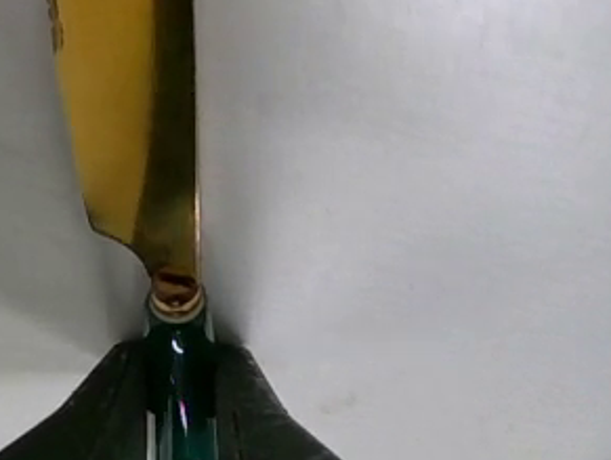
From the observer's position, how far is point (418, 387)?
165 mm

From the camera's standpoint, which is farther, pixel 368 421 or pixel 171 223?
pixel 368 421

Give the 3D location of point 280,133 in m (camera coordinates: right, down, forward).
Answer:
(-0.003, -0.012, 0.105)

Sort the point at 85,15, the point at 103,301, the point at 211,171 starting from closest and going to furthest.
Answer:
the point at 85,15, the point at 211,171, the point at 103,301

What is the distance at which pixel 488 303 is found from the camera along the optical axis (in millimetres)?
142

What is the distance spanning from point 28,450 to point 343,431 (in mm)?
100

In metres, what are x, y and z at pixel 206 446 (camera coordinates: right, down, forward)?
(-0.017, 0.038, 0.141)

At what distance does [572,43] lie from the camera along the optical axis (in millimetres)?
98

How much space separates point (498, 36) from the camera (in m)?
0.096

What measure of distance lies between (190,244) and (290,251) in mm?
16

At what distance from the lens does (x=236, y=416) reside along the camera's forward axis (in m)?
0.102

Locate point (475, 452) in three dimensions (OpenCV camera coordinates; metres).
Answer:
(0.039, 0.052, 0.194)

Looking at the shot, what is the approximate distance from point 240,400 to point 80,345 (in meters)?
0.045

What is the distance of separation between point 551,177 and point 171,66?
0.184ft

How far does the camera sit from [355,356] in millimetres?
153

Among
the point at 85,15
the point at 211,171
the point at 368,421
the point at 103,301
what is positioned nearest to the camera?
the point at 85,15

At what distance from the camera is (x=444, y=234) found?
125 millimetres

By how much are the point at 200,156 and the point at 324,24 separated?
0.025 metres

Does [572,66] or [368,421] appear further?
[368,421]

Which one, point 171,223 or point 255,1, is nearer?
point 255,1

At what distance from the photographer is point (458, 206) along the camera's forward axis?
120 millimetres

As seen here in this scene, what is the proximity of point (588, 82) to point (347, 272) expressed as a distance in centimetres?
4.5

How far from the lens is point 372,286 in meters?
0.134
